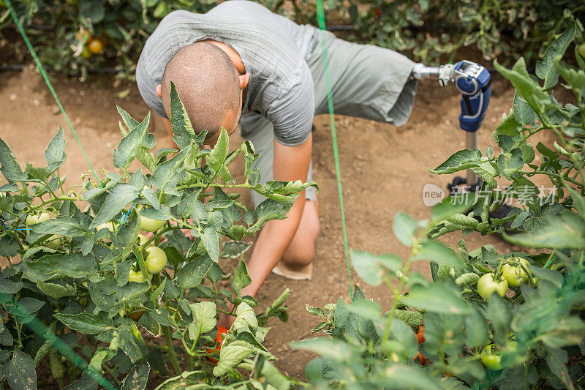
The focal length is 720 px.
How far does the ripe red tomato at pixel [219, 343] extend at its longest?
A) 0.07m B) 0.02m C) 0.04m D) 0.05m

A)

